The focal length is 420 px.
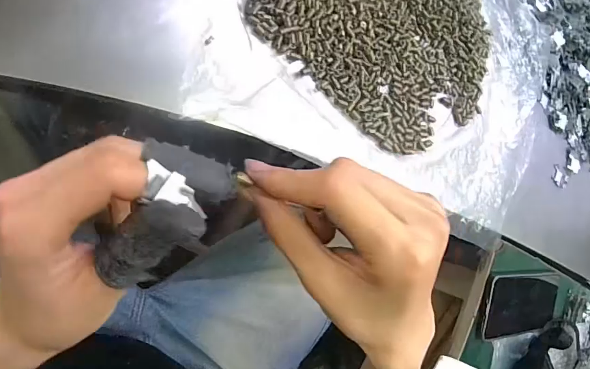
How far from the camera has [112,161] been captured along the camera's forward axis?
0.484ft

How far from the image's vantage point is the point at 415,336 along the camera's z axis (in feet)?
0.743

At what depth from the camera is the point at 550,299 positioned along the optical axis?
1.559 ft

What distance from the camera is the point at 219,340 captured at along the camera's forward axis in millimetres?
475

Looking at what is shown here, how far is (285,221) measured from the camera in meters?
0.209

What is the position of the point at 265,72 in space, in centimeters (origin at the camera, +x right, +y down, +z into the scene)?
(-1.9, -8.5, 30.7)

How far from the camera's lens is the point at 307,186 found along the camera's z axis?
7.34 inches

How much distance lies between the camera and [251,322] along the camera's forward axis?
1.648 feet

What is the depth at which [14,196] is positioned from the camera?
0.466 ft

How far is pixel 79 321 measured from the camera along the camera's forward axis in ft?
0.551

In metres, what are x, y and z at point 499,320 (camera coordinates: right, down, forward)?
(0.244, 0.143, 0.429)
